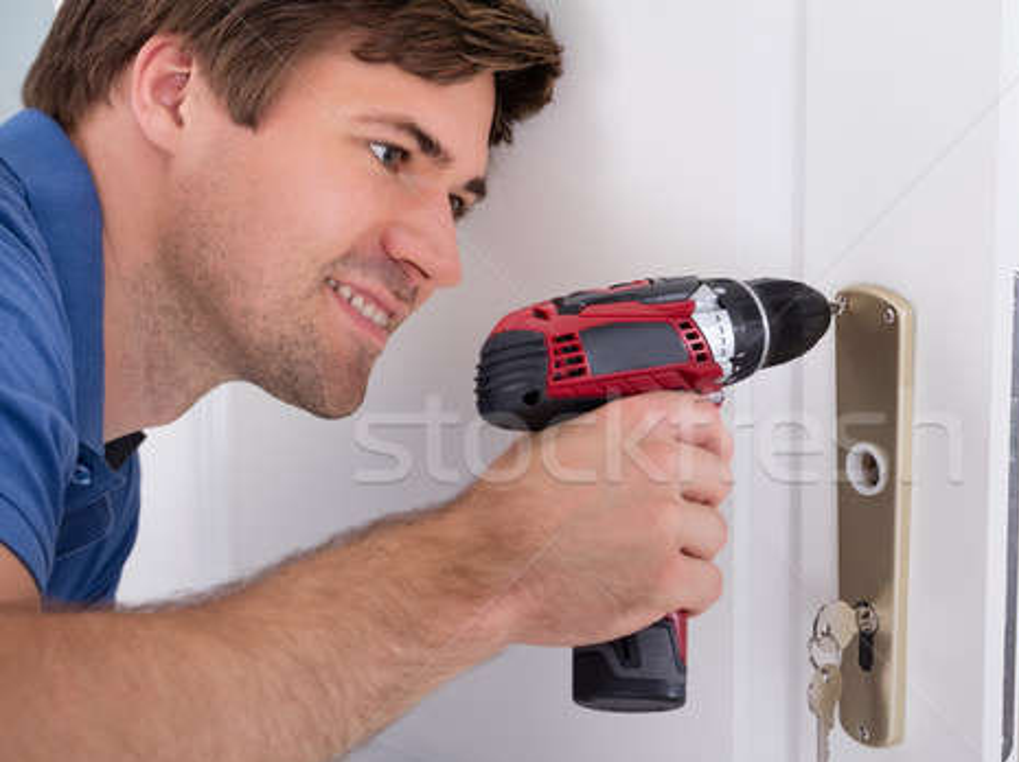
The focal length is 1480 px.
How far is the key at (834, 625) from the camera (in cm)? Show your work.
Opposite edges: (839, 599), (839, 651)
Real span ≈ 2.9 cm
Span in pixels = 651 − 599 = 52 px
Depth = focal length × real span ÷ span in pixels = 1480 × 2.9 ÷ 52 = 82.5 cm
